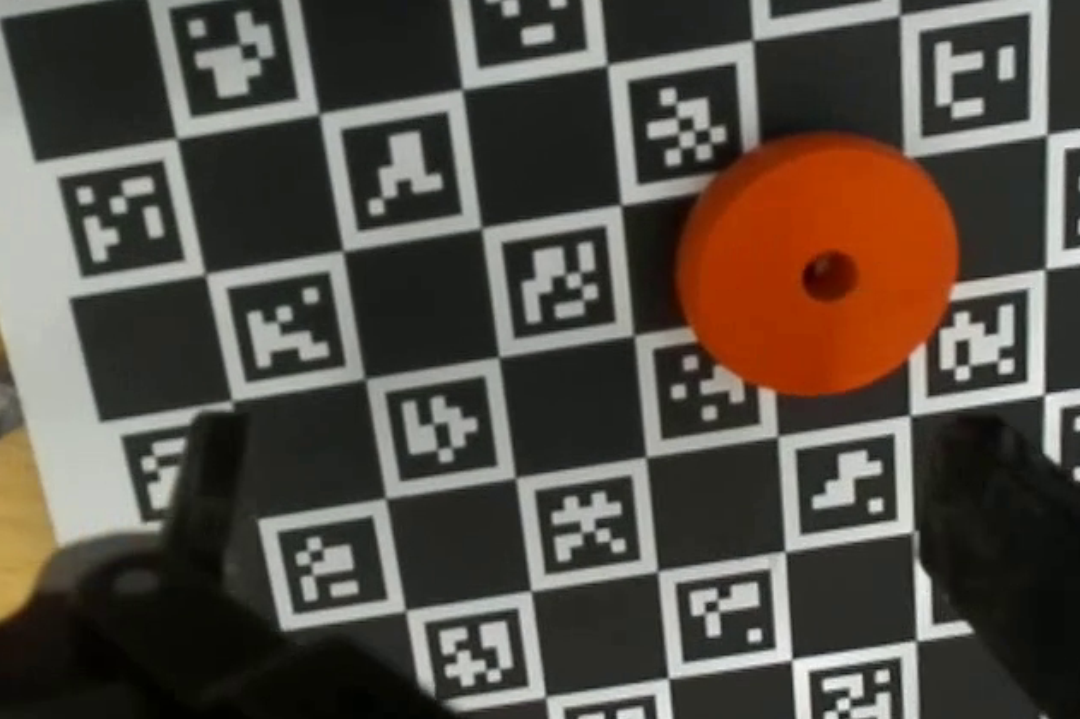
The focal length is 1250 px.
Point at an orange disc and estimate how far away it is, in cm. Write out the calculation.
Pixel: (820, 247)
Opposite edges: (676, 264), (957, 264)
Size in pixels = 957 - 676 = 281 px
True size ~ 3.7 cm
Depth = focal length * true size / size in pixels = 1250 * 3.7 / 281 = 16.5 cm
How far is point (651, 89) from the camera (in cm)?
17.3
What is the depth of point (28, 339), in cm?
18.3
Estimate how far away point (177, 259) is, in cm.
17.9
